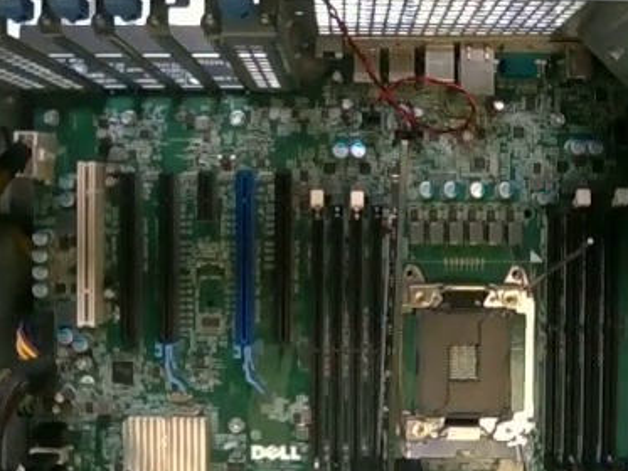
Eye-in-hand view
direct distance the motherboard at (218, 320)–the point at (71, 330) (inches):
3.1
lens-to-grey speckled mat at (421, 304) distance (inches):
grey speckled mat not visible
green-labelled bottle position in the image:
can't see any green-labelled bottle
